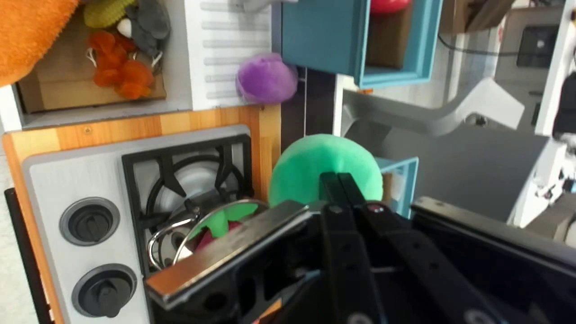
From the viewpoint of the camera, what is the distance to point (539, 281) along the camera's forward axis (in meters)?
0.091

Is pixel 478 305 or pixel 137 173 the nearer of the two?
pixel 478 305

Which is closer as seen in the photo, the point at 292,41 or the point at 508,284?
the point at 508,284

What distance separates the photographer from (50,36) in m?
0.256

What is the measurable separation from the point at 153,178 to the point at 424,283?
0.310 meters

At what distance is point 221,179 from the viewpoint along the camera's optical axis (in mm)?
374

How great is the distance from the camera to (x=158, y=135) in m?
0.331

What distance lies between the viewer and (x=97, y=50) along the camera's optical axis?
0.339 meters

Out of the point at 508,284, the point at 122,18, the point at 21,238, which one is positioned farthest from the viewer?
the point at 122,18

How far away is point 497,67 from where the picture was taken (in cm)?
203.0

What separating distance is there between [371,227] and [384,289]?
0.030m

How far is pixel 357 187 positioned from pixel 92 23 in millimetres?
339

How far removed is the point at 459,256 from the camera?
110mm

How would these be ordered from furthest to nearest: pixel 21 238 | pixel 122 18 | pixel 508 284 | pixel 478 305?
pixel 122 18
pixel 21 238
pixel 508 284
pixel 478 305

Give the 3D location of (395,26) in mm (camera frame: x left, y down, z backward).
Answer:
(-107, -135, -328)

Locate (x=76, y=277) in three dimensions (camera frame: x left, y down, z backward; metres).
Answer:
(0.205, 0.112, -0.321)

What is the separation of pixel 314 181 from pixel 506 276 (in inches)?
3.53

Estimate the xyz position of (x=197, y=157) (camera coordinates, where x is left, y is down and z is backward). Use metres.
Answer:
(0.097, -0.005, -0.355)

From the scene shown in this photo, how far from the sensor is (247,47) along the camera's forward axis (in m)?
0.334

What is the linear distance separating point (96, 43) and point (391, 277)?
0.362m

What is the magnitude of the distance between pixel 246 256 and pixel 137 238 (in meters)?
0.289

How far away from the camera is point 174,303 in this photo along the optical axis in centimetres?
8.0
